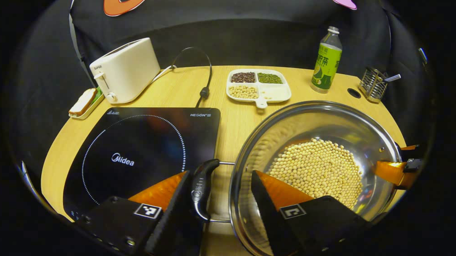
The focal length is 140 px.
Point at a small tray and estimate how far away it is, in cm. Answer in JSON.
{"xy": [273, 92], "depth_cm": 32.7}
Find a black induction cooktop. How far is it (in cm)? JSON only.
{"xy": [146, 143], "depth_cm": 18.7}
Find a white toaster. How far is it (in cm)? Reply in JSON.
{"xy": [124, 69], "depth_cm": 28.8}
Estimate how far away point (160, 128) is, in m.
0.211
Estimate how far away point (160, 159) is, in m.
0.166
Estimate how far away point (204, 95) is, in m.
0.329
